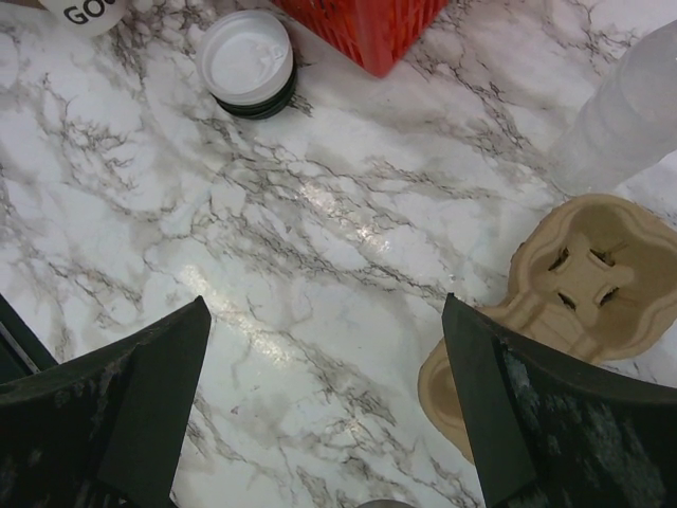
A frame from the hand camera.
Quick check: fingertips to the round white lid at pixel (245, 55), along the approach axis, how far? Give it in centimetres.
32.7 centimetres.

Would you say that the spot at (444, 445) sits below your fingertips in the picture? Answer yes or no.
Yes.

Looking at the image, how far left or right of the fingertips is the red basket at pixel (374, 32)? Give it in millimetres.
Right by 34 millimetres.

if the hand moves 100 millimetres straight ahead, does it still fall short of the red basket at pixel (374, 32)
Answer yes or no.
Yes.

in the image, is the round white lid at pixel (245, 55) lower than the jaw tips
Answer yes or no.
No.

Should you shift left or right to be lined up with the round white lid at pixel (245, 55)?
Left.

